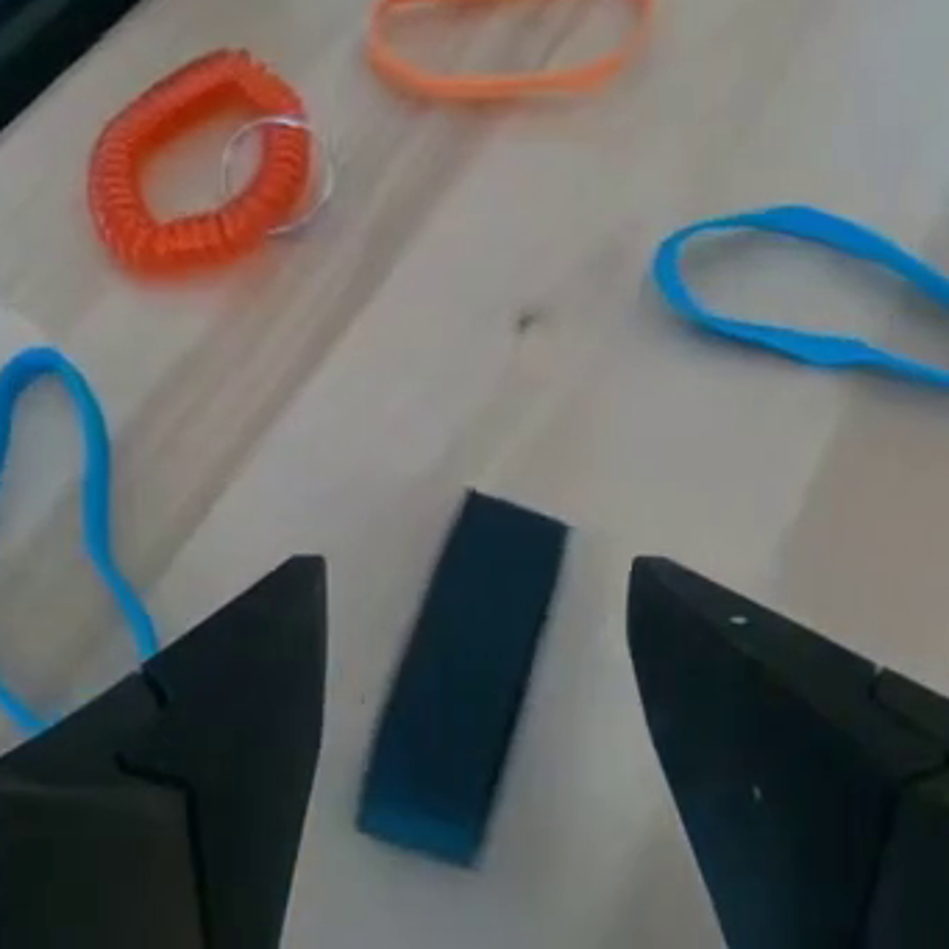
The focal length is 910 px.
the small black clip at column 466, row 663, width
Answer: 1.9 cm
how long is the small black clip at column 466, row 663 actually, not in the image
[A] 5.7 cm
[B] 17.7 cm
[C] 31.3 cm
[D] 10.0 cm
Answer: A
Tell me: the orange coil at column 201, row 154 or the small black clip at column 466, row 663, which is nearer the camera?
[A] the orange coil
[B] the small black clip
Answer: B
